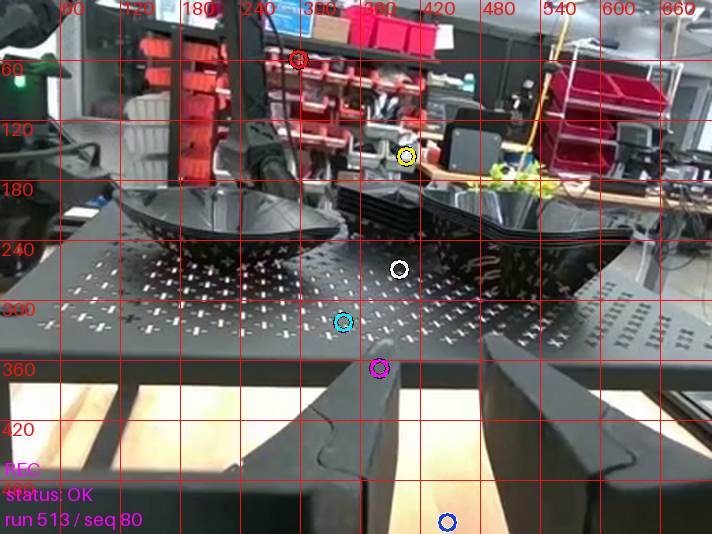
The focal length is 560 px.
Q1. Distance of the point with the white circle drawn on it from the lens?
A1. about 0.30 m

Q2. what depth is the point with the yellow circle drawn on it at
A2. about 2.33 m

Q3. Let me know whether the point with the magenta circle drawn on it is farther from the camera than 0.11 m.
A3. no

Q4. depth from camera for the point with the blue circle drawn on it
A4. about 0.34 m

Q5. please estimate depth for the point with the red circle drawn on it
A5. about 2.16 m

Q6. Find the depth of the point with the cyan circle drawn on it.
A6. about 0.23 m

